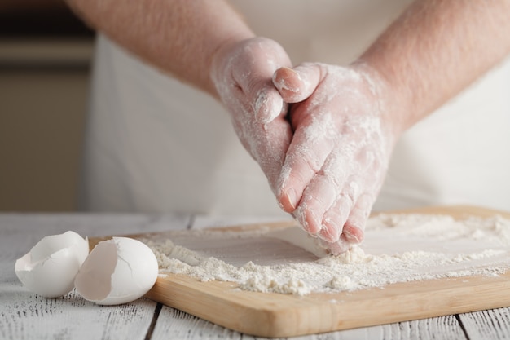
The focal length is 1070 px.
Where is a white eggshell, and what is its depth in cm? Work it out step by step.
Location: (117, 271)
Edge pixels: (76, 288), (155, 257)
Size in pixels = sqrt((155 - 76)^2 + (288 - 257)^2) = 85 px
Actual size: about 5.2 cm
Distance from the camera = focal length * actual size / size in pixels = 1070 * 5.2 / 85 = 65.5 cm
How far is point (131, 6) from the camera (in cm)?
93.2
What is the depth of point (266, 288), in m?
0.64
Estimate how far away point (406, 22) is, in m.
0.86
